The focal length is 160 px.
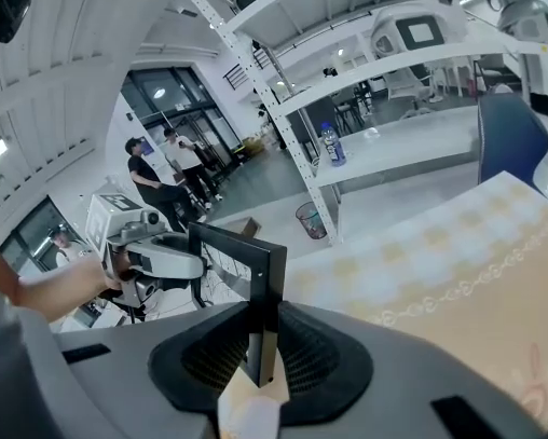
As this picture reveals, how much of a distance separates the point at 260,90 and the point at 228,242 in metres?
0.665

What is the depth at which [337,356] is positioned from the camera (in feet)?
0.168

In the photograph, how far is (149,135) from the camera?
105.48 inches

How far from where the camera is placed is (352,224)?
3.419ft

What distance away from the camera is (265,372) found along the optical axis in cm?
10.3

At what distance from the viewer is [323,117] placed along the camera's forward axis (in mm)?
1199

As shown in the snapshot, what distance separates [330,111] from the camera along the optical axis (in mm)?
1188

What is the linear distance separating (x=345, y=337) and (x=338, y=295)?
0.165 metres

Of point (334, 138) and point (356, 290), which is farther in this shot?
point (334, 138)

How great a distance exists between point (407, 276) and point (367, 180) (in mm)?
1325

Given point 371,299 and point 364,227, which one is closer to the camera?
point 371,299

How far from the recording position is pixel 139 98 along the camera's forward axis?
260.1 cm

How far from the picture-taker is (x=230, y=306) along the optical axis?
3.74 inches

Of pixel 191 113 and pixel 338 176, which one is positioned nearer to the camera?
pixel 338 176

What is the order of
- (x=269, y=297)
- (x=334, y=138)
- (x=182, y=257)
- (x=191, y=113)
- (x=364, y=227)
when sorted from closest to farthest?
(x=269, y=297)
(x=182, y=257)
(x=334, y=138)
(x=364, y=227)
(x=191, y=113)

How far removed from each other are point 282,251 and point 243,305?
4.5 cm

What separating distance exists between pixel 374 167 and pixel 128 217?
795 millimetres

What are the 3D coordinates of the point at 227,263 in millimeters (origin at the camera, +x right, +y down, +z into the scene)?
(-38, 36, 127)

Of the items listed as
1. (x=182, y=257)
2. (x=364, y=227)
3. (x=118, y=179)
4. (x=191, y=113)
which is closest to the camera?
(x=182, y=257)

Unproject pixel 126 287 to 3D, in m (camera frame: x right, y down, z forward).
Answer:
(-0.195, 0.090, 0.159)

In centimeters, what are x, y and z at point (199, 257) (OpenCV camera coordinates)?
(-7.8, 3.9, 15.7)

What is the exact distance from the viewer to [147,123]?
9.102 feet

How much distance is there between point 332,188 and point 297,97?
0.896m
